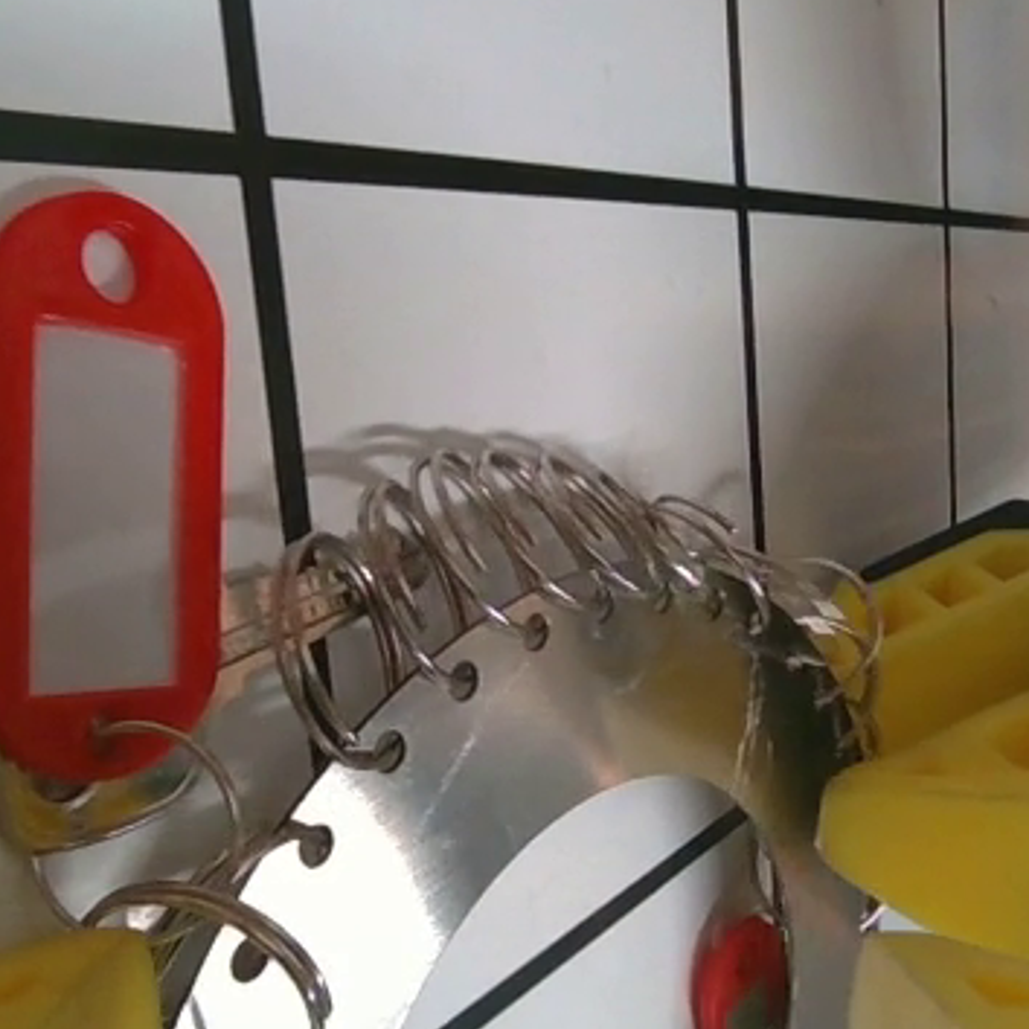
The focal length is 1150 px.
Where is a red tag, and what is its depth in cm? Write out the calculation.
Pixel: (33, 283)
Edge pixels: (86, 781), (104, 194)
Span in pixels = √((104 - 86)² + (781 - 194)²) = 587 px
Physical span ≈ 4.9 cm
Depth = focal length · physical span / span in pixels = 1150 · 4.9 / 587 = 9.6 cm
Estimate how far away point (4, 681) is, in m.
0.089
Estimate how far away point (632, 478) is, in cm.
16.2
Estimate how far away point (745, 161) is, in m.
0.184
